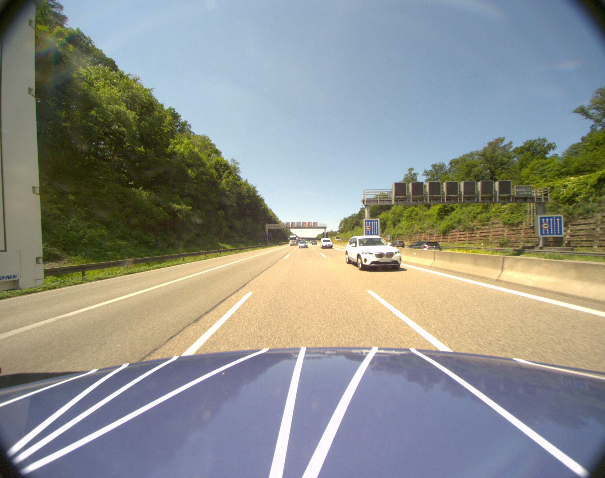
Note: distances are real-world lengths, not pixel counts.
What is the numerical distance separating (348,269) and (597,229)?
29.2 meters

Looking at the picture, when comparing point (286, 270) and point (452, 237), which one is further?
point (452, 237)

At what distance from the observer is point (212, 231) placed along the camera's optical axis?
40.5m

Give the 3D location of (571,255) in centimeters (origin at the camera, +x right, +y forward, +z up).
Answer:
(2515, 1994, -133)

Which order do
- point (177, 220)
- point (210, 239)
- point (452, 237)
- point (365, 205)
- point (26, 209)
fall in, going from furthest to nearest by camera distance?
1. point (452, 237)
2. point (210, 239)
3. point (177, 220)
4. point (365, 205)
5. point (26, 209)

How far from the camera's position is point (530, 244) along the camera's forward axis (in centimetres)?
2740

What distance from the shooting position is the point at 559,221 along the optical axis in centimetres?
2315

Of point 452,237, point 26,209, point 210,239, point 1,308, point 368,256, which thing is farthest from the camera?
point 452,237

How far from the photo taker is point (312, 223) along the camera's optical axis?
7394cm

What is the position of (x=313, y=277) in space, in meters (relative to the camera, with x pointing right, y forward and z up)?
(0.45, 9.42, -1.58)

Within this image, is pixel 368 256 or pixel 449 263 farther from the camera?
pixel 368 256

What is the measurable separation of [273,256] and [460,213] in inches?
1529

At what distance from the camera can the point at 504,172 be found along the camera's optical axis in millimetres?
60927

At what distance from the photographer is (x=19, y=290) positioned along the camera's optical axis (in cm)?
200

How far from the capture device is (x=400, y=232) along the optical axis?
212 ft

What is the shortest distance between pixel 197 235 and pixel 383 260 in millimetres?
32079

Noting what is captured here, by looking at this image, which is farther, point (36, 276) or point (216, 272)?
point (216, 272)

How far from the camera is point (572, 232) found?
76.2 feet

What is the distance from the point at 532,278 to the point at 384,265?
587 centimetres

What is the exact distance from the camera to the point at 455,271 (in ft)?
28.6

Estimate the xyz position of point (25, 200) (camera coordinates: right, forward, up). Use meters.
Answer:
(-2.72, 2.08, 0.40)

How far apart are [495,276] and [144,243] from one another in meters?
25.7

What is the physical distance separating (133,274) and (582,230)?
40485 millimetres
